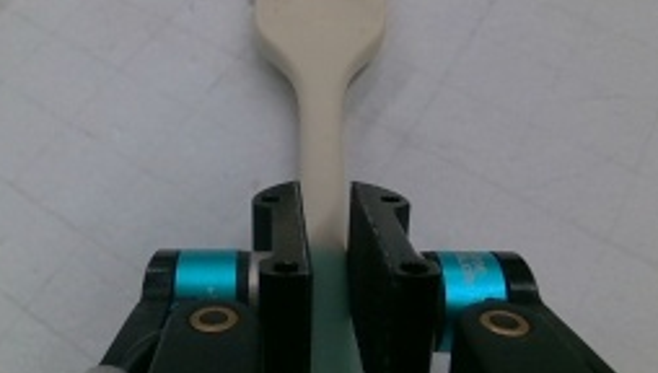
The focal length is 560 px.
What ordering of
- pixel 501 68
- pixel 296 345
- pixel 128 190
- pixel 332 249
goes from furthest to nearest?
pixel 501 68 > pixel 128 190 > pixel 332 249 > pixel 296 345

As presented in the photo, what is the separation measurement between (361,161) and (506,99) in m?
0.043

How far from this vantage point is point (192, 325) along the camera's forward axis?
0.065 m

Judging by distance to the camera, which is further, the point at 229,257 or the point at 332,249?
the point at 332,249

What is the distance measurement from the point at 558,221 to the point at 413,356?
6.8cm

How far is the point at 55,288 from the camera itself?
11.3 cm

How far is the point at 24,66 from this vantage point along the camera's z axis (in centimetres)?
14.1

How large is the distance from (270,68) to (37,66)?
0.202ft

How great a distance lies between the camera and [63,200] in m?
0.124

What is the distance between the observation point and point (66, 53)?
145 mm

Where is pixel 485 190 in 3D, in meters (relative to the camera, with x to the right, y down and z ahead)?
(0.035, 0.001, 0.133)

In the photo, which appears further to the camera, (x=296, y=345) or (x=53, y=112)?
(x=53, y=112)

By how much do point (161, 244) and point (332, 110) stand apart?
0.048m

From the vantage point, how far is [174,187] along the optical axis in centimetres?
12.7

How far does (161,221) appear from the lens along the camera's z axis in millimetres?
123

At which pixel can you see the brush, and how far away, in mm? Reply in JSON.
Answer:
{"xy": [319, 50], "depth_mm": 132}

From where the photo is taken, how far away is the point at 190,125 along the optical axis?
0.446 ft

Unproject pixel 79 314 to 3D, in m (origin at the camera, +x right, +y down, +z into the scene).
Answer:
(-0.052, 0.027, 0.111)
